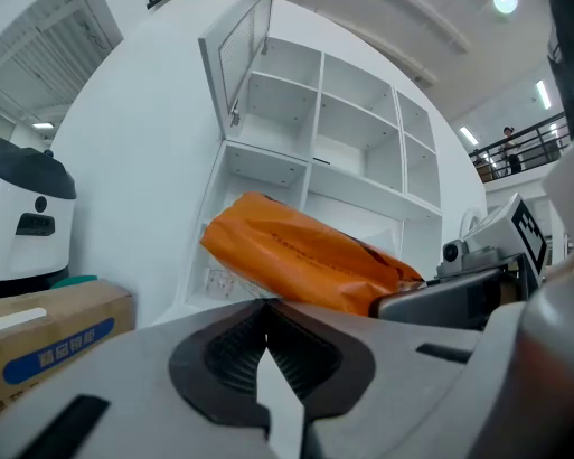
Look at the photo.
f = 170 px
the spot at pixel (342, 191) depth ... 27 in.
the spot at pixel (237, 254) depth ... 4 in.
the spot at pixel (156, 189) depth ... 24 in.
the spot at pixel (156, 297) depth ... 23 in.
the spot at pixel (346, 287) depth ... 4 in.
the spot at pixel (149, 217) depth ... 23 in.
